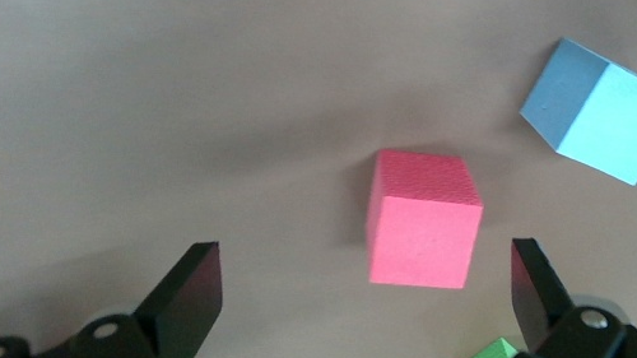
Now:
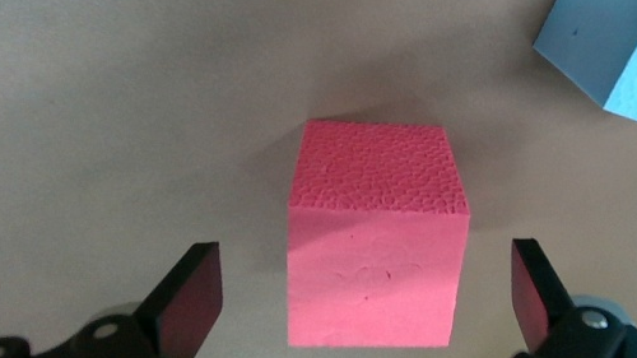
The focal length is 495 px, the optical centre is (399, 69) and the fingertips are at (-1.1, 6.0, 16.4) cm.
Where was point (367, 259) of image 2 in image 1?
[422, 230]
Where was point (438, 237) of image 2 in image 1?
[464, 219]
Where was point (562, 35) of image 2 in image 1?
[536, 108]
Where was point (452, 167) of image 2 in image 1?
[470, 181]
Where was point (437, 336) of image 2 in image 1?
[457, 282]
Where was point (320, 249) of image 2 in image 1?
[398, 222]
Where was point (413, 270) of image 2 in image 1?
[448, 239]
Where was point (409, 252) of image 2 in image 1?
[447, 227]
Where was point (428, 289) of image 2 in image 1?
[455, 251]
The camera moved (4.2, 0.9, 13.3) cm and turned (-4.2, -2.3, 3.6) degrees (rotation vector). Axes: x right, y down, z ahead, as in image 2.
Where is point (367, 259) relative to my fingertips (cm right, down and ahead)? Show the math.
In image 1: (422, 230)
Lens distortion: small
Corrected for the turn = (422, 230) rotated by (4.2, 2.3, -3.6) degrees = (450, 189)
Disparity in x = 450 − 367 = 83 px
Pixels from centre = 450 − 399 = 51 px
Depth = (focal length × move right − pixels from centre × move ahead) ÷ disparity = (495 × 4.2 − 51 × 13.3) ÷ 83 = (2079 − 678.3) ÷ 83 = 1400.7 ÷ 83 = 16.9 cm
Right of the camera = (x − centre x) × depth ÷ focal length = (367 − 399) × 16.9 ÷ 495 = -1.1 cm
Down from the camera = (y − centre y) × depth ÷ focal length = (259 − 69) × 16.9 ÷ 495 = 6.5 cm
Offset = (right, down, depth) − fingertips = (-1.1, 6.5, 16.9) − (-1.1, 6.0, 16.4) = (0.0, 0.5, 0.5) cm
Is that point where the fingertips would close? yes
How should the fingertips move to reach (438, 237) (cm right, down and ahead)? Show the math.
In image 1: (464, 219)
Lens distortion: small
Corrected for the turn = (464, 219) rotated by (4.2, 2.3, -3.6) degrees = (491, 176)
Disparity in y = 176 − 237 = -61 px
Pixels from centre = 176 − 69 = 107 px
Depth = (focal length × move down − pixels from centre × move ahead) ÷ disparity = (495 × 0.9 − 107 × 13.3) ÷ (-61) = (445.5 − 1423.1) ÷ (-61) = -977.6 ÷ (-61) = 16.0 cm
Right of the camera = (x − centre x) × depth ÷ focal length = (438 − 399) × 16.0 ÷ 495 = 1.3 cm
Down from the camera = (y − centre y) × depth ÷ focal length = (237 − 69) × 16.0 ÷ 495 = 5.4 cm
Offset = (right, down, depth) − fingertips = (1.3, 5.4, 16.0) − (-1.1, 6.0, 16.4) = (2.4, -0.6, -0.4) cm
Is that point where the fingertips would close? maybe
